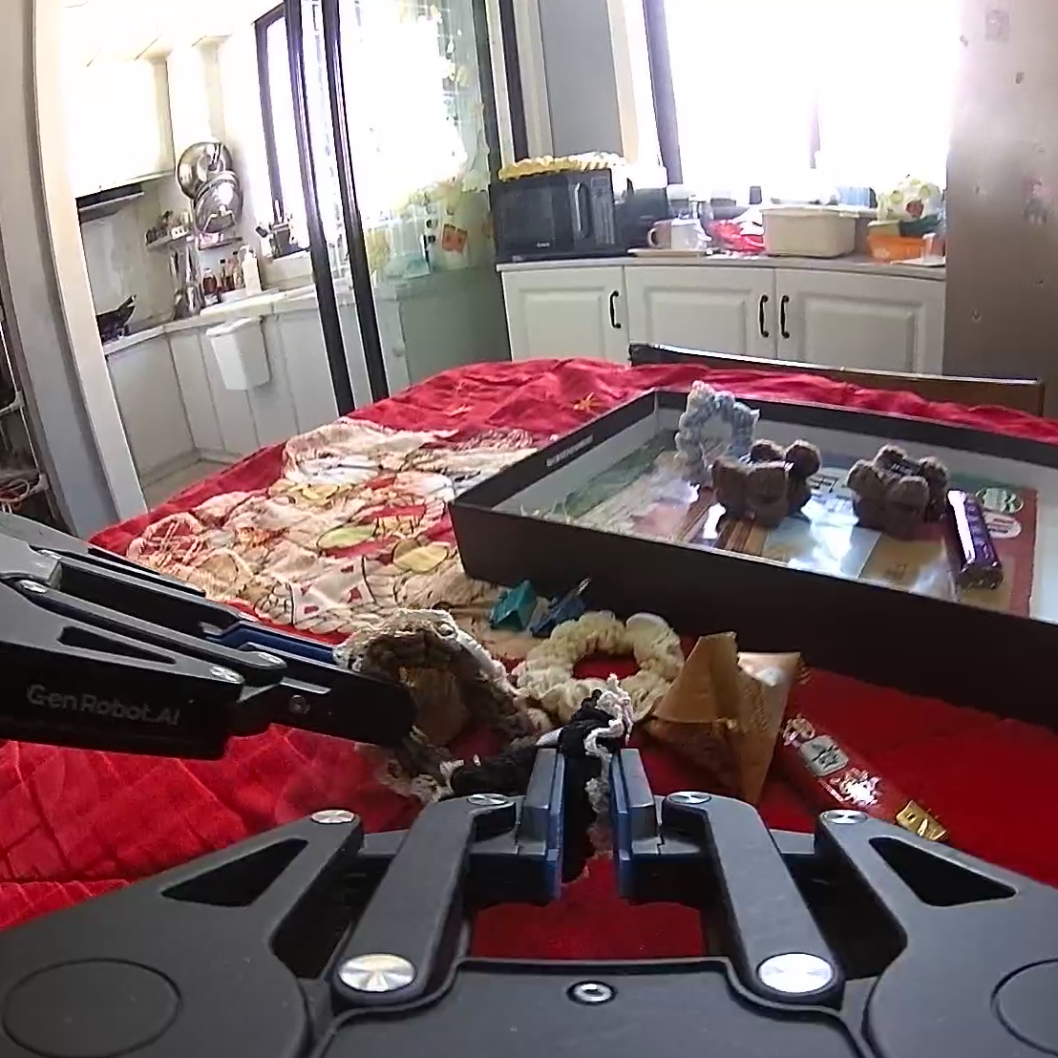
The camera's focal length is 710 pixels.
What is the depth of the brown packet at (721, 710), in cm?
22.5
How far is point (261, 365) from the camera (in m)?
2.63
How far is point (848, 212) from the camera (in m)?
1.59
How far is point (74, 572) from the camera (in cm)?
15.9
